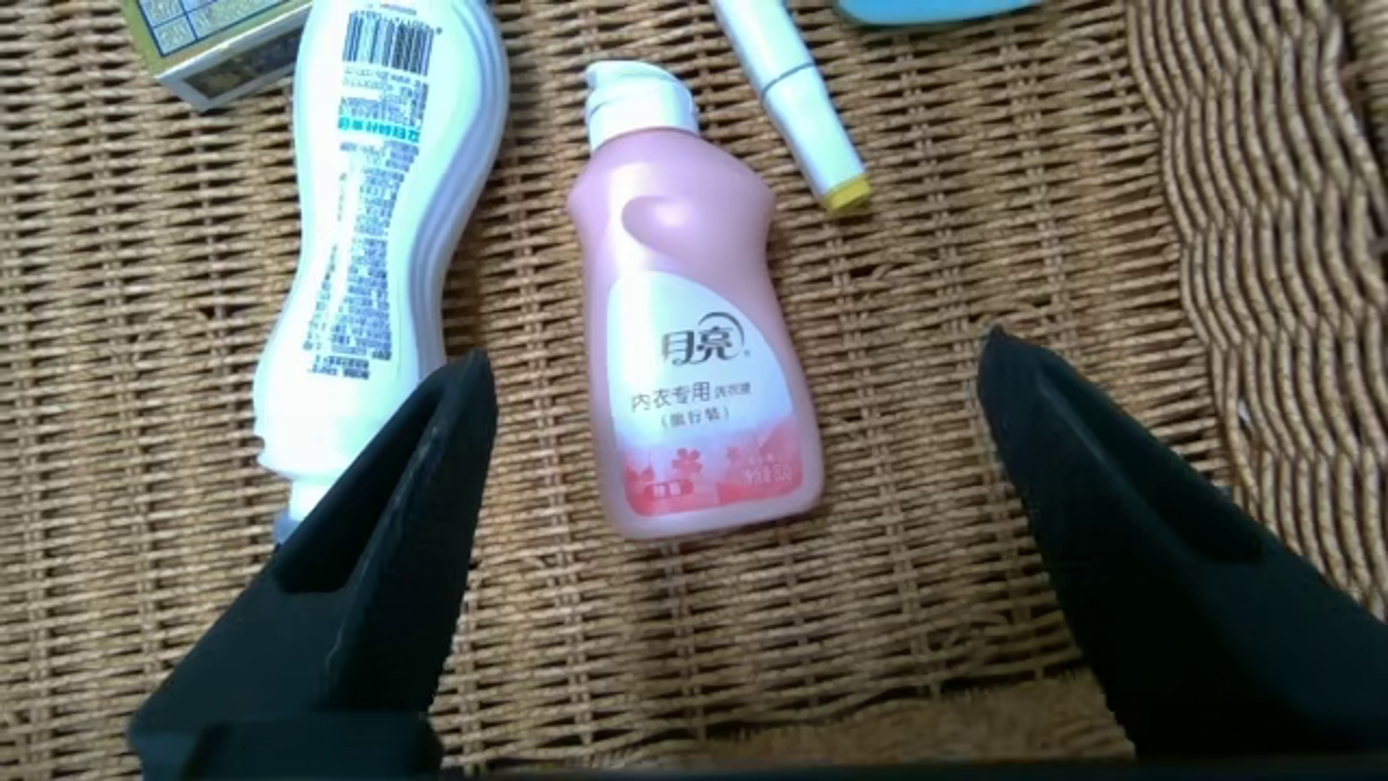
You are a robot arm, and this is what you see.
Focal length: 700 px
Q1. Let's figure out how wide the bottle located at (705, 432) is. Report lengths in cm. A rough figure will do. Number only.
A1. 5

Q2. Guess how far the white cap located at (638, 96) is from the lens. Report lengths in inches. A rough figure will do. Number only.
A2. 7

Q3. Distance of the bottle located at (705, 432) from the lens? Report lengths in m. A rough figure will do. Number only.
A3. 0.17

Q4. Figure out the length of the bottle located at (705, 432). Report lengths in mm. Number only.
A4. 120

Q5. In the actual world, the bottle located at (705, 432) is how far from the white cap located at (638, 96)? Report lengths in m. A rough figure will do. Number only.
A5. 0.09

